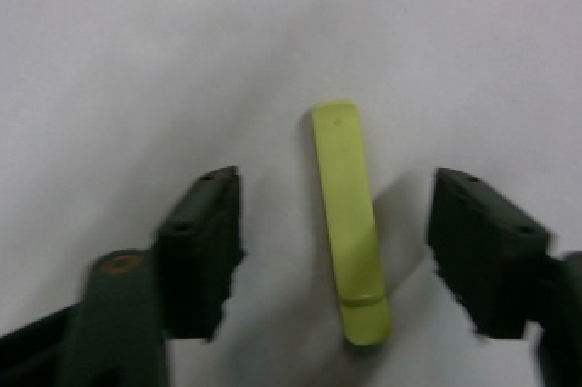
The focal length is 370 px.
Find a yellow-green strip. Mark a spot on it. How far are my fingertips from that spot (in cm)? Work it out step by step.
Where the fingertips would meet: at (333, 208), depth ≈ 11.4 cm
Yellow-green strip: at (350, 226), depth ≈ 10.3 cm
Forward = object depth - fingertip depth = 10.3 - 11.4 = -1.1 cm
Right of the fingertips ≈ 0.4 cm
Down from the fingertips ≈ 0.5 cm
Total distance = √(forward² + right² + down²) = √((-1.1)² + 0.4² + 0.5²) = 1.3 cm
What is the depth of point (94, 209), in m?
0.115
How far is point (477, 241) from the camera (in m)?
0.073
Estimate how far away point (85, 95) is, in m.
0.116
